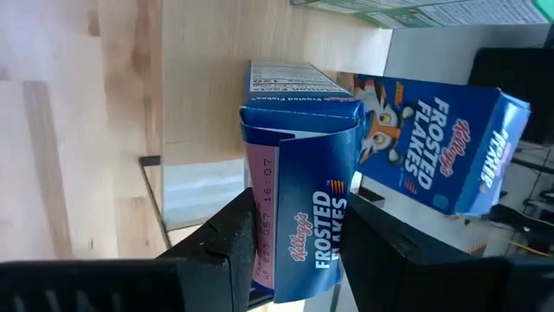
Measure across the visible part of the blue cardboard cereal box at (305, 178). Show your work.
Physical size: about 3.0 cm
Edge pixels: (252, 182), (351, 175)
Size in the image = sqrt((351 - 252)^2 + (182 - 175)^2) = 99 px
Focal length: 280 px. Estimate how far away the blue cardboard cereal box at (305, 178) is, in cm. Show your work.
Depth = focal length * physical size / size in the image = 280 * 3.0 / 99 = 8.5 cm
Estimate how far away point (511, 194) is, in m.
3.174
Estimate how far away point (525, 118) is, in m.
0.155
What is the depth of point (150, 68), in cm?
29.5
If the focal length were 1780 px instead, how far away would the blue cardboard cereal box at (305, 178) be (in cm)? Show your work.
Depth = focal length * physical size / size in the image = 1780 * 3.0 / 99 = 53.9 cm
